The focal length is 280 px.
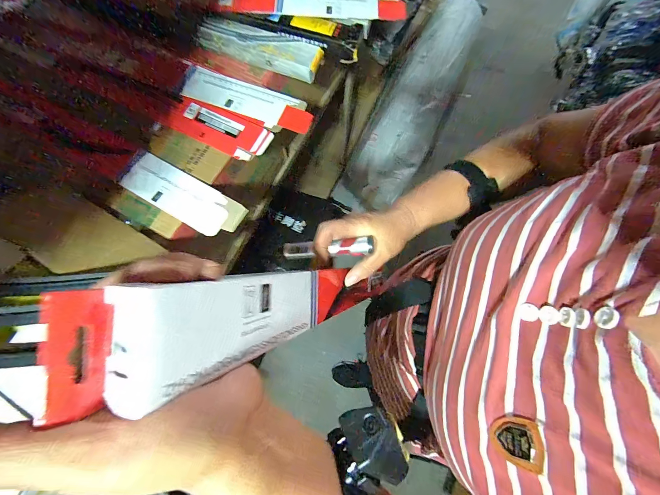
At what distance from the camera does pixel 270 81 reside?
549mm

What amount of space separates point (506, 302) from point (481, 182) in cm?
16.7

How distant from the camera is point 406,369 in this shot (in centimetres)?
34.2

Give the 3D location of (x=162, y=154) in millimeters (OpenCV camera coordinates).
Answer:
(-277, -155, 471)

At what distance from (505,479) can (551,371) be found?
0.077m

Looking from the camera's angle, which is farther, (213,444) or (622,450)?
(622,450)

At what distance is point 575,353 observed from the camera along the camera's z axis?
177mm

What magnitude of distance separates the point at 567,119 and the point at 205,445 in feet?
1.432

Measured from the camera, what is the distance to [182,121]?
0.480 m

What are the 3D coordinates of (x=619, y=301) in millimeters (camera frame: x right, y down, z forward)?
(167, 31, 164)

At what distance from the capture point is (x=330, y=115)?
1.182m

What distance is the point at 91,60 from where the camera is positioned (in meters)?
0.463

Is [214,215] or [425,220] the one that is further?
[214,215]

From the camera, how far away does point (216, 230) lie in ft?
1.402

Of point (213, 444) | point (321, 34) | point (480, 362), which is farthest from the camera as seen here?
point (321, 34)

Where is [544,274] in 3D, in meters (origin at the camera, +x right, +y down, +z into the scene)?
(0.157, 0.020, 0.209)

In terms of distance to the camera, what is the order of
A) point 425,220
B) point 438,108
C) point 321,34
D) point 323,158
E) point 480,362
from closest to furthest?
point 480,362, point 425,220, point 321,34, point 323,158, point 438,108

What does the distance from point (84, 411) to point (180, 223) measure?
1.203 feet

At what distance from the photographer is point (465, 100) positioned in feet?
5.130

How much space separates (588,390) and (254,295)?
202 millimetres

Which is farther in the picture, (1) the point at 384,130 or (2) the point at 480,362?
(1) the point at 384,130

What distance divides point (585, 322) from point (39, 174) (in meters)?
0.653

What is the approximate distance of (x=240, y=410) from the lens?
0.145 m
